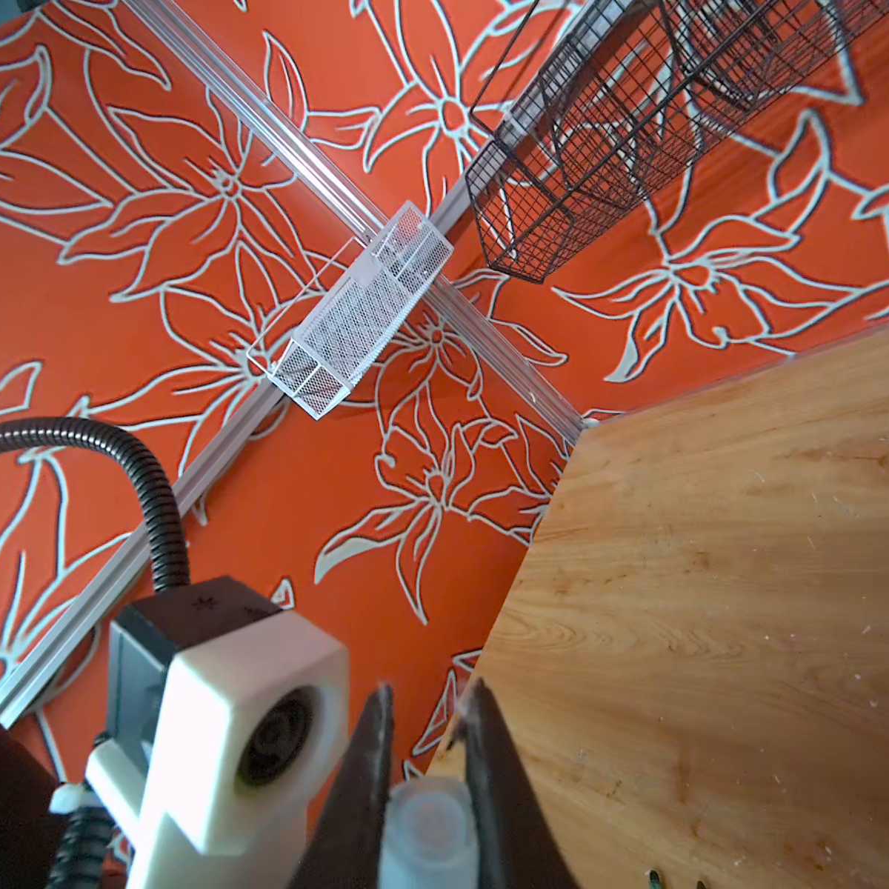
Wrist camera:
(1) I need to know whether the translucent cap located at (429, 827) is less than 1.4 centimetres from the hand's fingertips. Answer yes or no.
Solution: no
